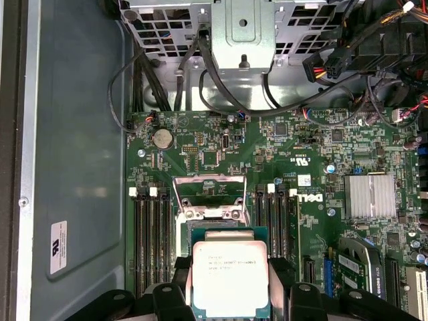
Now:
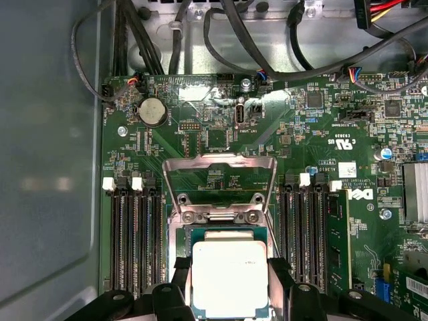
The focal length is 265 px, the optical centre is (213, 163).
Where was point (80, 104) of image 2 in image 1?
[113, 136]
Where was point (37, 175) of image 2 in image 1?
[92, 188]
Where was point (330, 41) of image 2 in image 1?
[293, 83]
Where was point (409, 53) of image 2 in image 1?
[349, 95]
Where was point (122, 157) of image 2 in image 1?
[141, 172]
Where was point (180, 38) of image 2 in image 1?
[182, 81]
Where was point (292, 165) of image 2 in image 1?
[264, 177]
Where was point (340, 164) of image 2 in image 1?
[298, 176]
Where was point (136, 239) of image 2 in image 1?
[152, 231]
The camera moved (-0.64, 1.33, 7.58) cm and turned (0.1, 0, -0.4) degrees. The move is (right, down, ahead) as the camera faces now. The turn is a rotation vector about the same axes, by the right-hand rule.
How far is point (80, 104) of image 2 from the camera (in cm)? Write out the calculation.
Same point in image 1: (113, 136)
Lens distortion: small
Without the rotation = (113, 136) rotated by (-0.1, 0, 0.4) degrees = (113, 136)
Parallax in x = 113 - 80 = 33 px
Pixels from centre = 113 - 213 = -100 px
Depth = (focal length * move right - pixels from centre * move ahead) / parallax = (265 * (-0.64) - (-100) * 7.58) / 33 = (-169.6 - (-758)) / 33 = 588.4 / 33 = 17.8 cm
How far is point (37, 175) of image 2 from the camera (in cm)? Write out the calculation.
Same point in image 1: (92, 188)
Lens distortion: small
Without the rotation = (92, 188) rotated by (-0.1, 0, 0.4) degrees = (92, 188)
Parallax in x = 92 - 37 = 55 px
Pixels from centre = 92 - 213 = -121 px
Depth = (focal length * move right - pixels from centre * move ahead) / parallax = (265 * (-0.64) - (-121) * 7.58) / 55 = (-169.6 - (-917.18)) / 55 = 747.58 / 55 = 13.6 cm
